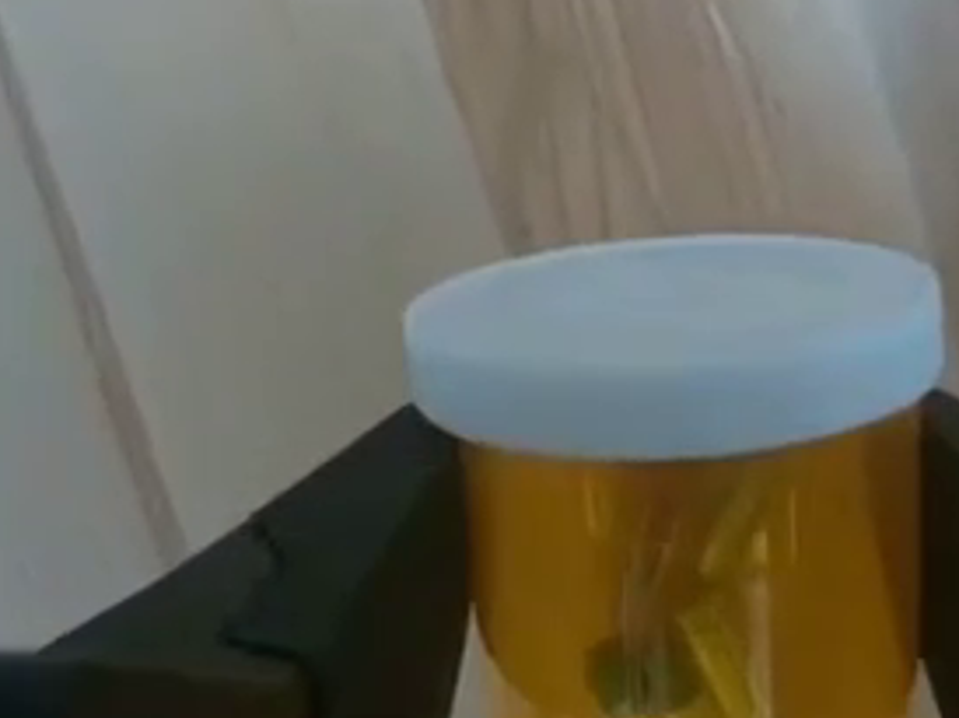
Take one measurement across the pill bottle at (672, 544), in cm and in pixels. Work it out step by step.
True size ≈ 3.5 cm
Edges: (470, 544), (918, 544)
Size in the image = 918 − 470 = 448 px
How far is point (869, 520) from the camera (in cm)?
8.3
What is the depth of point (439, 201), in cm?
12.3
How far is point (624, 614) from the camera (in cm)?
8.0
